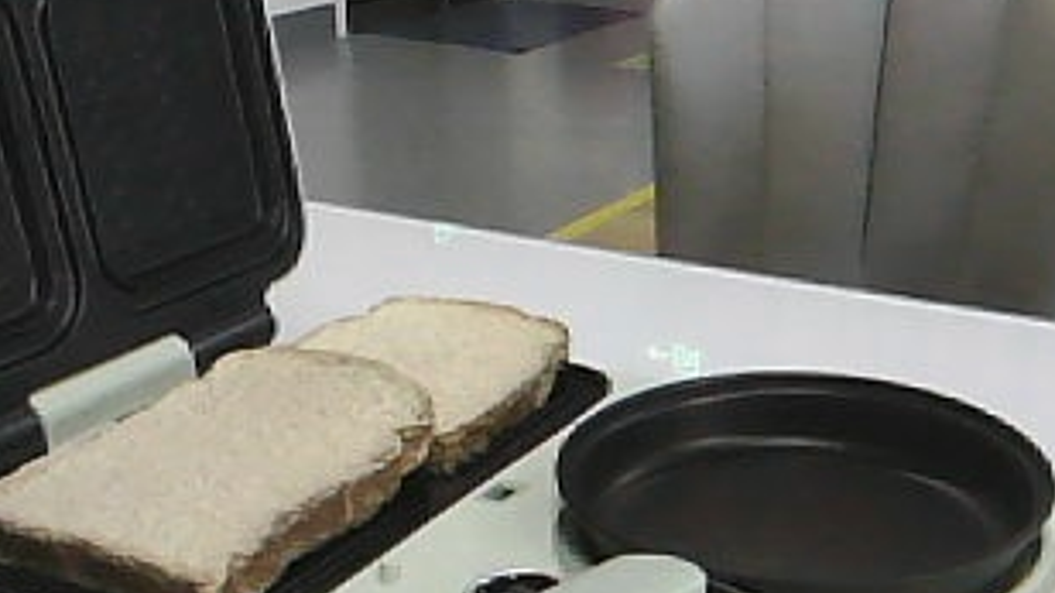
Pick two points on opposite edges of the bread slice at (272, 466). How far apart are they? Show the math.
Real size ≈ 13.1 cm
Edges: (67, 578), (417, 388)
Apparent size = √((417 − 67)² + (578 − 388)²) = 398 px
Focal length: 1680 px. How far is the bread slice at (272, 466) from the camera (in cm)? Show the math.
Distance = focal length × real size ÷ apparent size = 1680 × 13.1 ÷ 398 = 55.3 cm
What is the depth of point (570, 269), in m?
0.989
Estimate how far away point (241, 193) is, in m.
0.692
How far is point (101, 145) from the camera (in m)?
0.622
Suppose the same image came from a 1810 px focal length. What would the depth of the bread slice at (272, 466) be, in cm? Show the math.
Distance = focal length × real size ÷ apparent size = 1810 × 13.1 ÷ 398 = 59.6 cm
